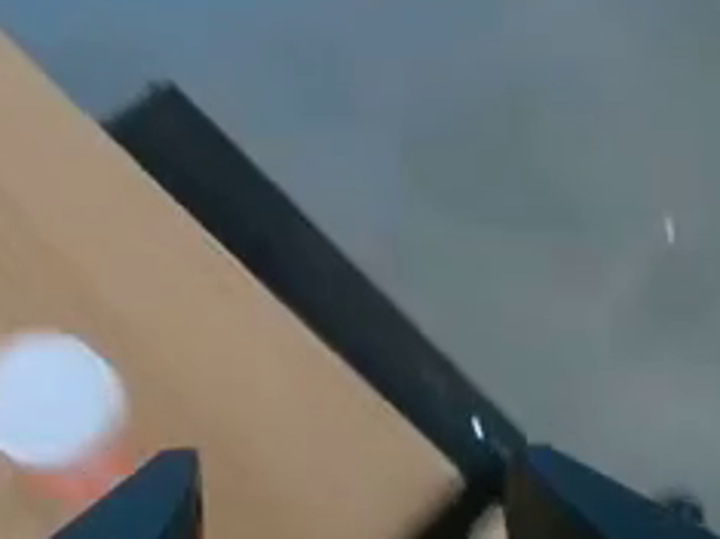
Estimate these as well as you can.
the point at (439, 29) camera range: 1.62 metres
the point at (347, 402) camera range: 0.26 metres
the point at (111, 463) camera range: 0.24 metres
